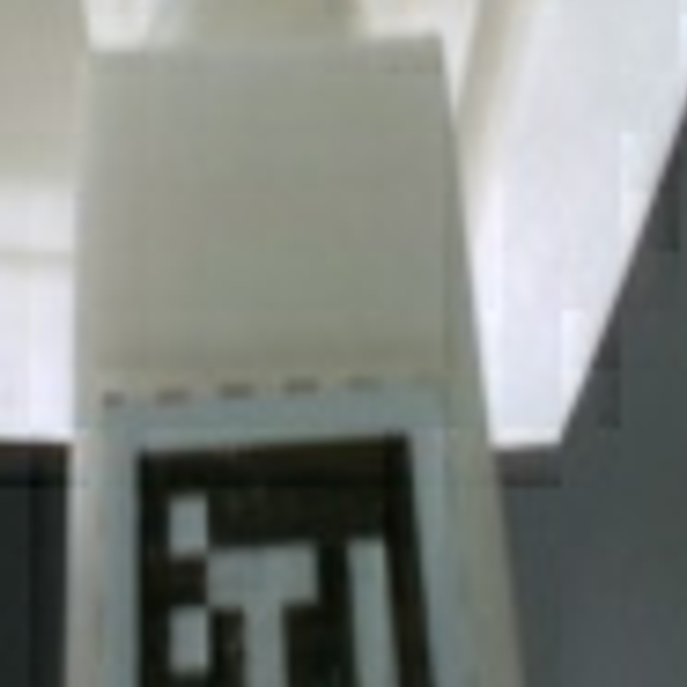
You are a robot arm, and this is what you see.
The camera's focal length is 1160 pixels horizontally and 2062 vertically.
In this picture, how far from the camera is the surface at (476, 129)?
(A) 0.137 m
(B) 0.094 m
A
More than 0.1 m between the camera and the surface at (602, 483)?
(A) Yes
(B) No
A
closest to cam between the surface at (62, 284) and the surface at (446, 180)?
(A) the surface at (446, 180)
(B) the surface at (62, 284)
A
